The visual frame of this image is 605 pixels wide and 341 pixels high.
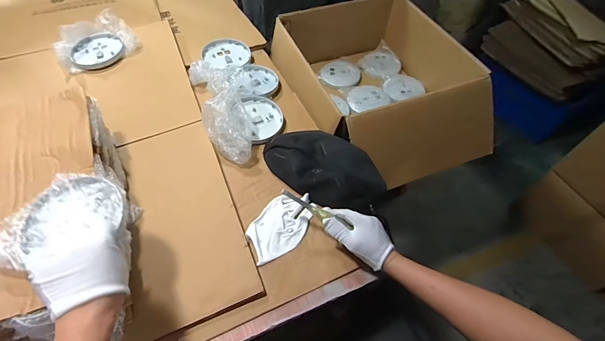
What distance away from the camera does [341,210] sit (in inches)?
22.08

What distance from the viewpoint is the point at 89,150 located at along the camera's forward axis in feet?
1.716

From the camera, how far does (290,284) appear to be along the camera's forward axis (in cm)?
54.5

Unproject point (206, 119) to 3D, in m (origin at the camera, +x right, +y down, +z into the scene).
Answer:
(-0.206, -0.110, 0.671)

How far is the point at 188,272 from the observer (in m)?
0.537

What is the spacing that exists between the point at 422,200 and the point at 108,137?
1162 mm

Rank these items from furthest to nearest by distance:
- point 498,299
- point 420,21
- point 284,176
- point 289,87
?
point 420,21 → point 289,87 → point 284,176 → point 498,299

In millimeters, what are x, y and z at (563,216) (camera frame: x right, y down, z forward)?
(881, 156, 1054)

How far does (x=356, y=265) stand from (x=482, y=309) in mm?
204

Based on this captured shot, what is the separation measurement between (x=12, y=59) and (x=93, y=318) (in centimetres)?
92.4

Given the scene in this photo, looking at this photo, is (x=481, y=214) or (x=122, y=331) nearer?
(x=122, y=331)

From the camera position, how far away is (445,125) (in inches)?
29.28

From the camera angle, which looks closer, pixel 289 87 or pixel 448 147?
pixel 448 147

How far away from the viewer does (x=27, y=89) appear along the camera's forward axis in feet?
2.612

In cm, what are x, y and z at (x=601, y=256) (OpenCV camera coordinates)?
(96.3, 27.8, 100.4)

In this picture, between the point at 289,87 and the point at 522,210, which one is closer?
the point at 289,87

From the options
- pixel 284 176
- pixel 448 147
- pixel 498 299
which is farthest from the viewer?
pixel 448 147

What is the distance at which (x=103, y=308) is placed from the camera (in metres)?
0.342

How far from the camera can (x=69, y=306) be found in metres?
0.332

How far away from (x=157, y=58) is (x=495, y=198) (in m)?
1.302

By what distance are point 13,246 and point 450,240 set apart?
134.7 cm

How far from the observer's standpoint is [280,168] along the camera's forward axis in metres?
0.663

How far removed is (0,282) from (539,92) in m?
1.772
